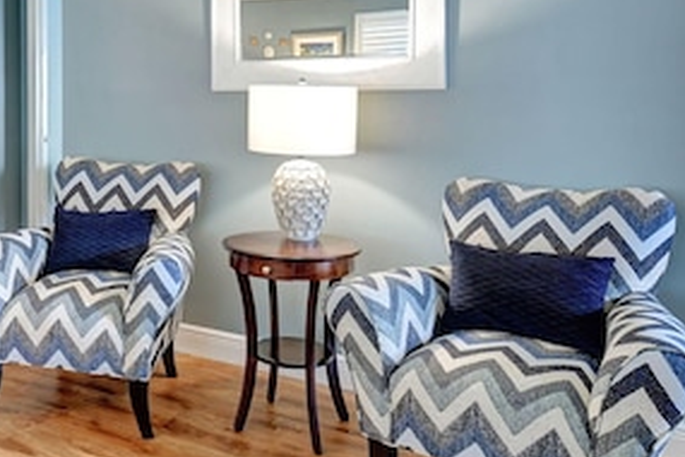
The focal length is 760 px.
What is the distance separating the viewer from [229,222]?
3372 mm

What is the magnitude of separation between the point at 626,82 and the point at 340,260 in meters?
1.12

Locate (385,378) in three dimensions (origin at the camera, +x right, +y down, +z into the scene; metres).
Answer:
(0.10, 0.41, 2.22)

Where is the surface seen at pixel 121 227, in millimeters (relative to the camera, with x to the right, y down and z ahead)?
(-905, -3, 3016)

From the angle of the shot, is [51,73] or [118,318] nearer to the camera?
[118,318]

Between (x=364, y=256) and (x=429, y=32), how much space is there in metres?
0.91

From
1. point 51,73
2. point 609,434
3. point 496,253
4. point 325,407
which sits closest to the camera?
point 609,434

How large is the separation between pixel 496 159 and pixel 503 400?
3.69ft

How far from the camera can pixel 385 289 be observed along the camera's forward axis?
232 cm

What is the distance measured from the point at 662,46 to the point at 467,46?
0.62 m

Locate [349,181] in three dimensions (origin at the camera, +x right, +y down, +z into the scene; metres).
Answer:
(0.01, -0.20, 3.20)

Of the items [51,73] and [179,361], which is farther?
[51,73]

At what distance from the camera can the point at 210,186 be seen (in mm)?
3403

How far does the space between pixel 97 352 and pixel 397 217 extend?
1278mm

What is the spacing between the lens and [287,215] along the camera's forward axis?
2850mm

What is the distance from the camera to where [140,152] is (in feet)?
11.5

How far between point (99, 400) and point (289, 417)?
738 millimetres

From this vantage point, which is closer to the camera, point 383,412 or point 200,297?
point 383,412

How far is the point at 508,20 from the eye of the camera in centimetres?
291

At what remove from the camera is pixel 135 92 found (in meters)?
3.49

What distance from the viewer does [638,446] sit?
1.92 m

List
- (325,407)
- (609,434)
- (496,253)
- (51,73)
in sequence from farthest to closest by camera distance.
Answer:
(51,73), (325,407), (496,253), (609,434)

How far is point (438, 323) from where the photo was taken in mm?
2541
